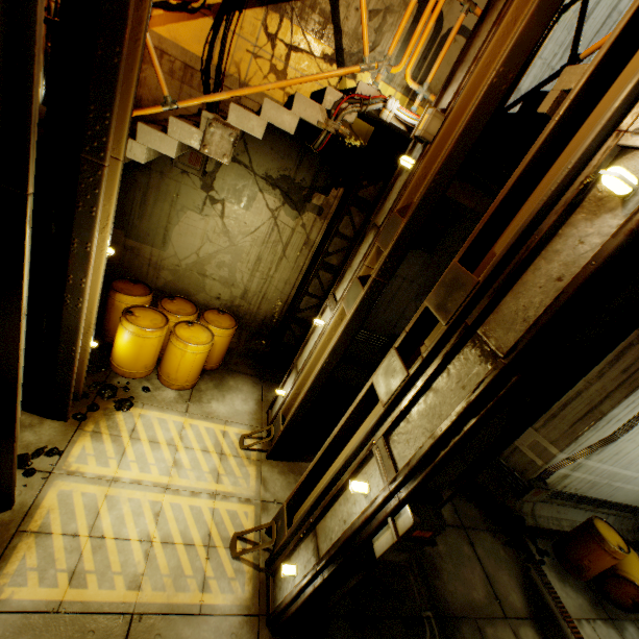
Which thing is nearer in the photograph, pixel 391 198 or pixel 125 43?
pixel 125 43

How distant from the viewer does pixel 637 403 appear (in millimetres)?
6578

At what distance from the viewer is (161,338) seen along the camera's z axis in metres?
6.16

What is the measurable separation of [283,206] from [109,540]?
245 inches

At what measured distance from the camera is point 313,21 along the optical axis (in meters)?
5.56

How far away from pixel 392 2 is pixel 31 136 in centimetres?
613

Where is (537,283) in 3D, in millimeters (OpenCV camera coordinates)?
(1508, -252, 2313)

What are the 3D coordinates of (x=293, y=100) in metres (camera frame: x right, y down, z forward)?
(-0.35, -2.97, 4.55)

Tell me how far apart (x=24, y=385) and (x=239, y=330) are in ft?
13.9

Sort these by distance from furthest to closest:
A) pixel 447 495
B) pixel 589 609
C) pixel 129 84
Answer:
pixel 589 609
pixel 129 84
pixel 447 495

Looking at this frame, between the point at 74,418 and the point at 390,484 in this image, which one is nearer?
the point at 390,484

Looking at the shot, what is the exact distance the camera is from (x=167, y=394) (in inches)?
253

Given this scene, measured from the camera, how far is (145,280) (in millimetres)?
7521

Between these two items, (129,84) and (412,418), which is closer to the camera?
(412,418)

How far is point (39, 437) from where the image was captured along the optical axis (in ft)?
15.8

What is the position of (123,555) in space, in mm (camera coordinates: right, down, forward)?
(-2451, 2948, 4144)

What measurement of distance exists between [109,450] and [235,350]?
12.1ft

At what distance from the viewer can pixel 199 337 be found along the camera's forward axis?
6357 mm

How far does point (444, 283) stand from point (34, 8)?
3.28m

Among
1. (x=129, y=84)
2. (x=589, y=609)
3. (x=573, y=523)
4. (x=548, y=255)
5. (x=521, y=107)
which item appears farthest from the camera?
(x=573, y=523)

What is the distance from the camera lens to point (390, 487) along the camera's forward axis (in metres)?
2.92

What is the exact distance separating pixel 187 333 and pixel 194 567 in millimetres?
3672

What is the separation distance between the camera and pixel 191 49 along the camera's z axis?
5.55 meters
